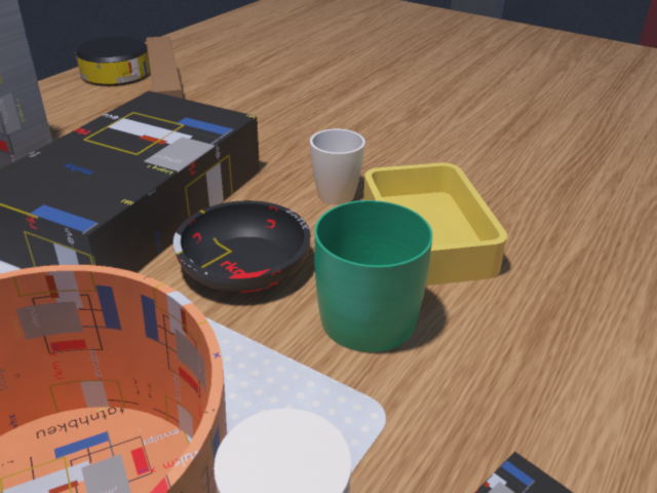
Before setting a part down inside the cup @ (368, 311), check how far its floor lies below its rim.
3 in
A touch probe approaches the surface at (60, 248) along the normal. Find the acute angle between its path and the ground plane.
0 degrees
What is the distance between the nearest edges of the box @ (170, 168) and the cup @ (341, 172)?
2 in
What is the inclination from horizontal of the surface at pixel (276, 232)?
46 degrees
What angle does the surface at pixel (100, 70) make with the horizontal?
90 degrees
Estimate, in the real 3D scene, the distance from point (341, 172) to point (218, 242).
5 in
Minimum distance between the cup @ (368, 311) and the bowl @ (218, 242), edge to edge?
1 in
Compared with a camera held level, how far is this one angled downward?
36 degrees
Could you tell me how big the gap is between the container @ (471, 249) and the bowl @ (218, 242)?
2 in
